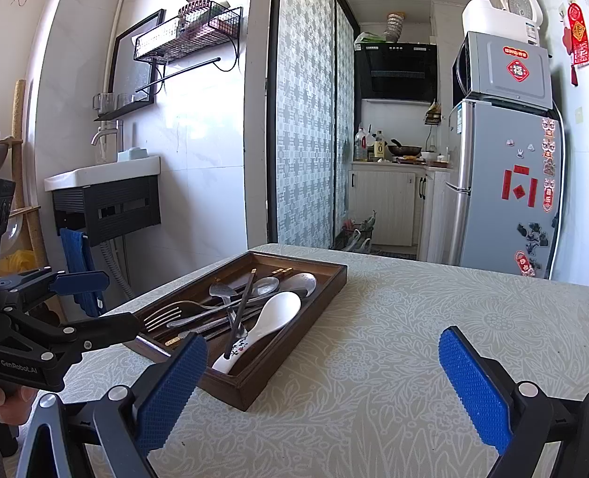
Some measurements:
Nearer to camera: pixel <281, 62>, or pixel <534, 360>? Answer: Pixel <534, 360>.
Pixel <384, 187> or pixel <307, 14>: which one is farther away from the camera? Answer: Pixel <384, 187>.
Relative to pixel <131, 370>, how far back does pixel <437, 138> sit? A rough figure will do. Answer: 193 cm.
